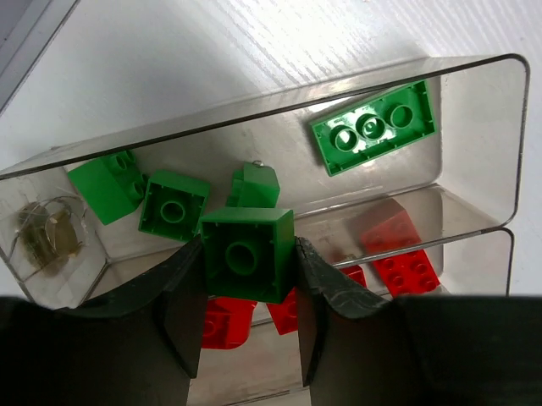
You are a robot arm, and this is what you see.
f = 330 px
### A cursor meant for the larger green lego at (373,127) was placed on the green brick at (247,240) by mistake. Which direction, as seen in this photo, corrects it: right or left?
Right

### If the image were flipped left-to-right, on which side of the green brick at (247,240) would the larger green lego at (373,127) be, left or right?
Left

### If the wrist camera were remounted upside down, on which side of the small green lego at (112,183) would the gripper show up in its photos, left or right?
Left

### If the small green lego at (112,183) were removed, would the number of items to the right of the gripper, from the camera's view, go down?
No

